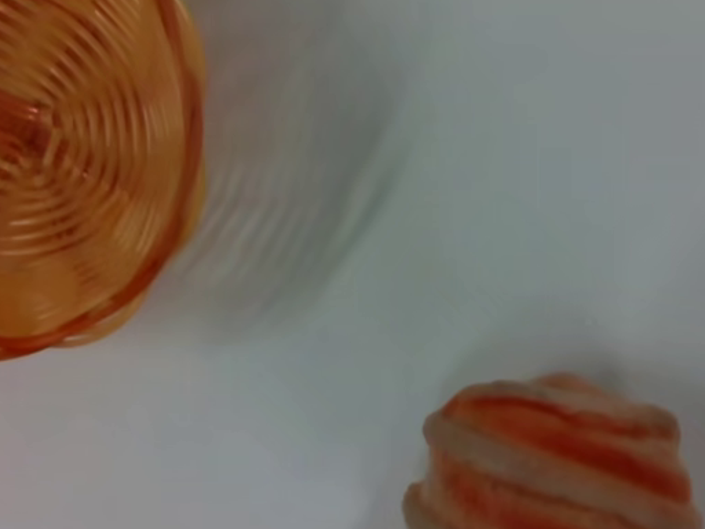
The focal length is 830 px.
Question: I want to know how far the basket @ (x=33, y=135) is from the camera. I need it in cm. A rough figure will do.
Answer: about 21 cm

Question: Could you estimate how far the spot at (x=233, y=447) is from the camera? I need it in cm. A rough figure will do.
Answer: about 22 cm

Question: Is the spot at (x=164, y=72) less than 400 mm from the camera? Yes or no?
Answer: yes

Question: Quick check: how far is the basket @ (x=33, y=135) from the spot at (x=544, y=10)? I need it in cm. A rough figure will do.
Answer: about 13 cm

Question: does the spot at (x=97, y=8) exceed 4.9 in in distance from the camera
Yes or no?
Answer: yes

